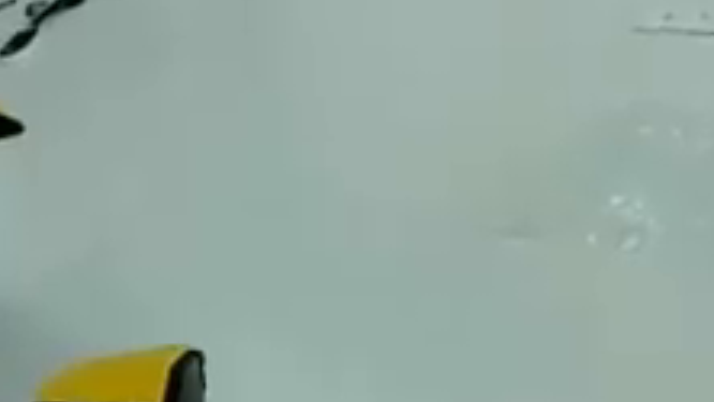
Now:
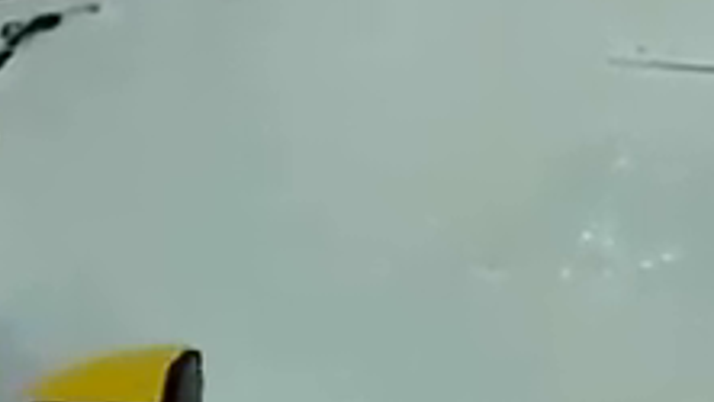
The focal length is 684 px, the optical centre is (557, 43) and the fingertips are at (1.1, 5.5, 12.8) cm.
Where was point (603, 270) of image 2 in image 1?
[624, 240]
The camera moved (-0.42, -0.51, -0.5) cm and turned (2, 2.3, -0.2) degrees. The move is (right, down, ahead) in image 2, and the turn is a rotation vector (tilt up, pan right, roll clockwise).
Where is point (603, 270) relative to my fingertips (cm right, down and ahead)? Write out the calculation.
Match in image 1: (624, 240)
Lens distortion: small
With the camera's turn undone = (624, 240) rotated by (-2, -2.3, 0.2) degrees = (596, 266)
Shift in x = 596 - 603 = -7 px, too small to triangulate
Depth ≈ 32.8 cm
Right of the camera ≈ 2.3 cm
Down from the camera ≈ 11.3 cm
From the fingertips = (right, down, depth) - fingertips = (2.3, 11.3, 32.8) - (1.1, 5.5, 12.8) = (1.2, 5.8, 20.0) cm
Would the fingertips close on that exact spot? no
